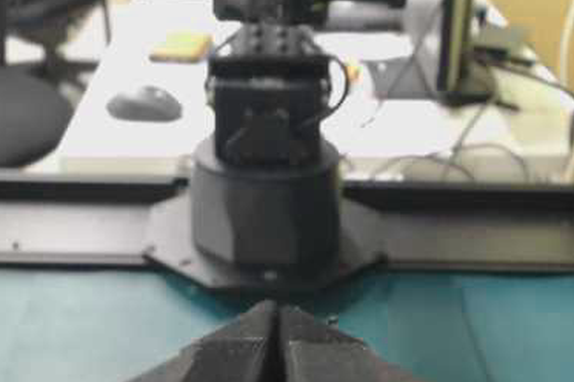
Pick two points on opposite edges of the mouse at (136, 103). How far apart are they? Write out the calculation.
Actual span: about 9.1 cm
Edge pixels: (108, 103), (180, 103)
Span in the image = 180 - 108 = 72 px
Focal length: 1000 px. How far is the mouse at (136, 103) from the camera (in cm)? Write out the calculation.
Distance = focal length * actual span / span in the image = 1000 * 9.1 / 72 = 126.4 cm
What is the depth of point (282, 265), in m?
0.738
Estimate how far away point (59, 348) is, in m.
0.698
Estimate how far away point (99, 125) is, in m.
1.225
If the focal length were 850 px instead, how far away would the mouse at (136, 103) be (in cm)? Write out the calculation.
Distance = focal length * actual span / span in the image = 850 * 9.1 / 72 = 107.4 cm
